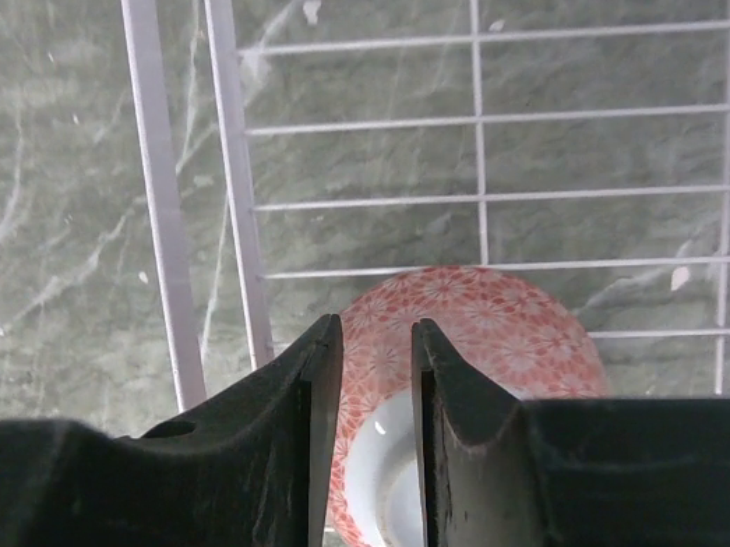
**What's the depth of pixel (630, 31) in this frame?**
I'd say 21.3 cm.

**How far does the camera sit from pixel (388, 63)?**
Looks like 22.7 cm.

**what depth is pixel (55, 0) at**
Pixel (55, 0) sits about 23.7 cm away.

**quick check: pixel (642, 70) or pixel (27, 338) closer to cam?**
pixel (642, 70)

**Is the camera more than 10 cm away from pixel (112, 0)? Yes or no?**
yes

**How far back from the lens is pixel (596, 256)?**
I'd estimate 23.4 cm.

**Give the 3D distance separating pixel (388, 63) and pixel (630, 31).**
About 9.9 cm apart.

